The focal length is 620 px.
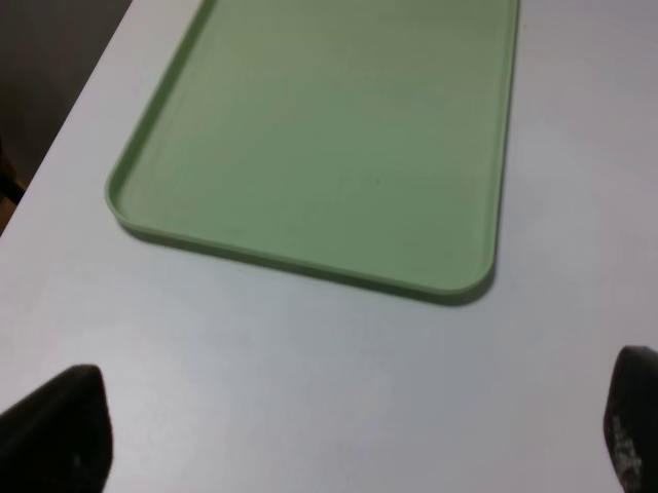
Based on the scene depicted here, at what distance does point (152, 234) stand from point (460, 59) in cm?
25.6

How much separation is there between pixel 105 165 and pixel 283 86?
0.435 ft

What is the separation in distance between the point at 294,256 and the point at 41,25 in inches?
24.11

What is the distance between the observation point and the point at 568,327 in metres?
0.352

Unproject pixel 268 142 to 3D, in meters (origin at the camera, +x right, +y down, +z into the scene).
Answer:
(-0.039, -0.067, 0.415)

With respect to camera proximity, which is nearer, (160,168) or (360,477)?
(360,477)

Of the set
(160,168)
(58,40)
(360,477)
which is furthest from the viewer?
(58,40)

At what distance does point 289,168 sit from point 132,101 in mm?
127

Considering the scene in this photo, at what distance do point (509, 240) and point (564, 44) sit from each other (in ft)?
0.631

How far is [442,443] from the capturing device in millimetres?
315

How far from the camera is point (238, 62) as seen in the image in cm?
45.4

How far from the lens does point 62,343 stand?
1.116 ft

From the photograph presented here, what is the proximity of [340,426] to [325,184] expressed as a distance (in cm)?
15.3

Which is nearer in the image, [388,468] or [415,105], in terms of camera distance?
[388,468]

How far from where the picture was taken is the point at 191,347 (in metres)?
0.340

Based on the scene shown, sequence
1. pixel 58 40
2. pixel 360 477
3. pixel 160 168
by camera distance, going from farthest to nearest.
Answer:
1. pixel 58 40
2. pixel 160 168
3. pixel 360 477

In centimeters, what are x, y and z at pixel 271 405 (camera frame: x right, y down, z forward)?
(-2.9, 8.4, 32.4)

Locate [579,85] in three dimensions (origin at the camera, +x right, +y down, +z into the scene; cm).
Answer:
(18.2, -11.4, 45.6)

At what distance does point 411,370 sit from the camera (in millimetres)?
335

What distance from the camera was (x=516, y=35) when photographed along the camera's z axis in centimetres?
48.4

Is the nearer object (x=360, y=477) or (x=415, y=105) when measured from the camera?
(x=360, y=477)

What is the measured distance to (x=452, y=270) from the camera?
0.366 metres

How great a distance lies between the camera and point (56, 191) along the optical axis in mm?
394
